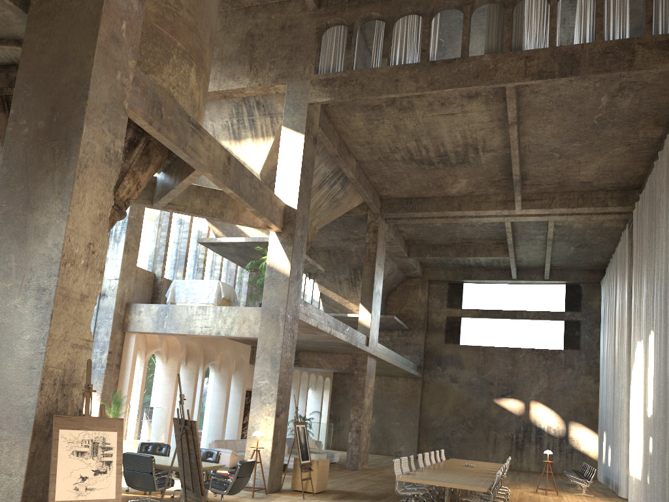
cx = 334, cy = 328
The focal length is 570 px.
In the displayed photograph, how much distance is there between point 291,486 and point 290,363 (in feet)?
8.96

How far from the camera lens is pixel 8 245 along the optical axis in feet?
20.1

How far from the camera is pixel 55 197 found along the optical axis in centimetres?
601

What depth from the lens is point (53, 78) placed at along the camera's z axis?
631 cm

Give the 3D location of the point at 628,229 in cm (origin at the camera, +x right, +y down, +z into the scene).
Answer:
(944, -320, 1846)

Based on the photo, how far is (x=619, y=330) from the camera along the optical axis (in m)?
19.3

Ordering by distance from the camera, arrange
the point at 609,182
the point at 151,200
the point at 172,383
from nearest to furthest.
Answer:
the point at 151,200
the point at 172,383
the point at 609,182

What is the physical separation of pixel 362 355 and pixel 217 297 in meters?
6.57

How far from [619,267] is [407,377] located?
11.1 meters

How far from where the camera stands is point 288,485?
13538 mm

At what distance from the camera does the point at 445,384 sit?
27775 mm

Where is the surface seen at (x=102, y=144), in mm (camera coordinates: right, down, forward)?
(-2554, -2021, 6314)

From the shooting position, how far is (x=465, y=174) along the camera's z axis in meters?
17.6

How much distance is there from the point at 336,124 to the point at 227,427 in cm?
1053

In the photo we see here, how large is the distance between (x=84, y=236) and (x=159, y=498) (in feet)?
16.6

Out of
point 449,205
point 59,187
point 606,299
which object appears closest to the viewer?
point 59,187

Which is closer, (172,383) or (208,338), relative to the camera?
(172,383)

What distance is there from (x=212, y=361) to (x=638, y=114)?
13.3 m

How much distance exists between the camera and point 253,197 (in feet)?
37.7

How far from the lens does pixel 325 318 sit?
15566 millimetres

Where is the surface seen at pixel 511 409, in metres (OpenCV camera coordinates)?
(8.22, 3.74, 26.60)

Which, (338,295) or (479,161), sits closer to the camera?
(479,161)

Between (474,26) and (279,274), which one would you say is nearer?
(279,274)
